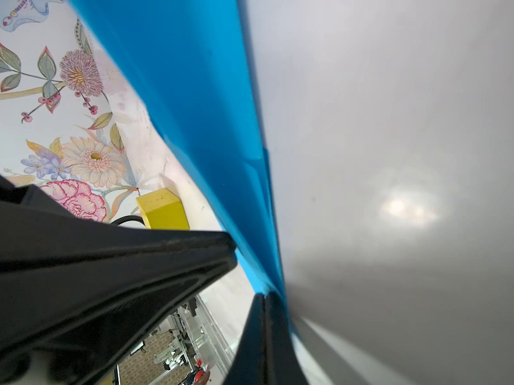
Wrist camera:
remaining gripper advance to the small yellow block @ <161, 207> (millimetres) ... 93
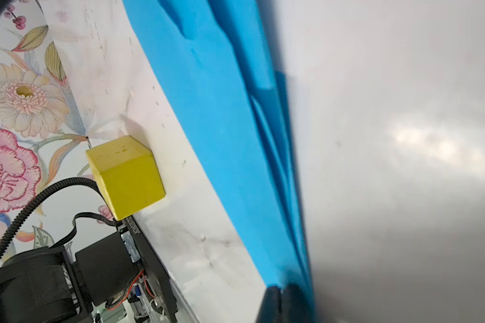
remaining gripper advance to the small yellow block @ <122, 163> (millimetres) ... 92
